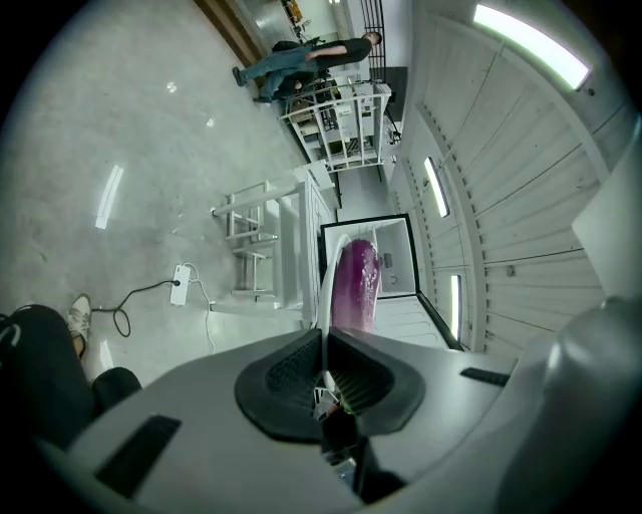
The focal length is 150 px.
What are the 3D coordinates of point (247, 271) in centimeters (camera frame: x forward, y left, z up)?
(129.5, 68.2, -15.4)

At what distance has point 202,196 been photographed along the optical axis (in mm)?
877

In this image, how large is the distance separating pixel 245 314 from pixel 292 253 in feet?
1.530

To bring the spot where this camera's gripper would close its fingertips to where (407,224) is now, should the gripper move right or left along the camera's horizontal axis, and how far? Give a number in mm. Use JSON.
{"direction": "right", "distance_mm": 415}

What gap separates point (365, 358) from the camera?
0.067 meters

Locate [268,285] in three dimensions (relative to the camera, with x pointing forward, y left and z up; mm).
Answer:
(1535, 570, -328)

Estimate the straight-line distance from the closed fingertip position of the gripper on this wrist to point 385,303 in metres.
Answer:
0.571

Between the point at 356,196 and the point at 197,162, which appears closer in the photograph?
the point at 197,162

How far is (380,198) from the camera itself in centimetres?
443.0

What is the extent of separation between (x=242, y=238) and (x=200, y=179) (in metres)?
0.601

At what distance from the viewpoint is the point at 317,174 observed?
3.338 feet

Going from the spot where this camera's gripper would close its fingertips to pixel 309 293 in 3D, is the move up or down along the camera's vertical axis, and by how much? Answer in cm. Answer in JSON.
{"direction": "down", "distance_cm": 12.7}

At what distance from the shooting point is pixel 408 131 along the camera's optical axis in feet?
9.115

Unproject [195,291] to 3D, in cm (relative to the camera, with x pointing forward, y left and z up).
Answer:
(78.0, 80.3, -23.4)

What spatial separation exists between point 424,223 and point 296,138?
3820 millimetres

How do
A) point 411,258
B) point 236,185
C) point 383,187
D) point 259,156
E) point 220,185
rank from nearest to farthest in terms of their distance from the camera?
point 411,258
point 220,185
point 236,185
point 259,156
point 383,187

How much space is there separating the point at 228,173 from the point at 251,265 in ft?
2.854

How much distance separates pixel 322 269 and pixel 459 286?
2.370 metres

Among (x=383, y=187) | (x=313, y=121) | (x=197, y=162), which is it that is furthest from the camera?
(x=383, y=187)

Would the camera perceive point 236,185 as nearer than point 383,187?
Yes

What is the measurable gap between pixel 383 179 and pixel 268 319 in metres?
4.976

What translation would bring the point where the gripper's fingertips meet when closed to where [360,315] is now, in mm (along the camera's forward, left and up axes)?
(15, -25, 0)

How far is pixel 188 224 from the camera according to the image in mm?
773

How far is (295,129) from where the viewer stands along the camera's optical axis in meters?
2.433

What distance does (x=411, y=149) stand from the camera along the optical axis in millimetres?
3225

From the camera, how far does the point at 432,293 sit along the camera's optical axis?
337.2cm
